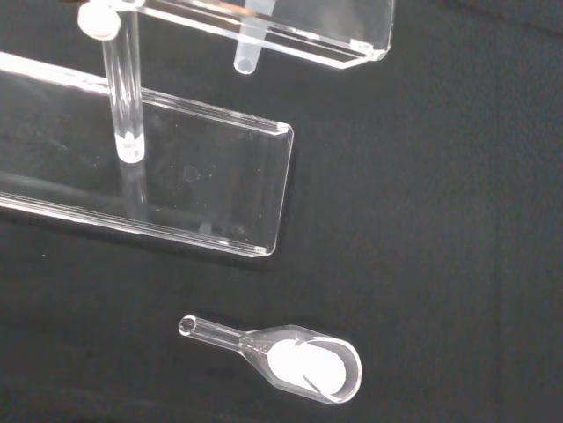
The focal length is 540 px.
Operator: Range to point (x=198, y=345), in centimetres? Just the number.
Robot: 30.7
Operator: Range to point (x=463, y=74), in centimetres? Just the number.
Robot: 42.9
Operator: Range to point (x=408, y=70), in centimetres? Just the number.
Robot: 41.8
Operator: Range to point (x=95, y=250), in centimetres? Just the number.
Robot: 31.3
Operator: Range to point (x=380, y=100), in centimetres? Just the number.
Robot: 40.1
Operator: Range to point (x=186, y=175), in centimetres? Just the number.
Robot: 34.3
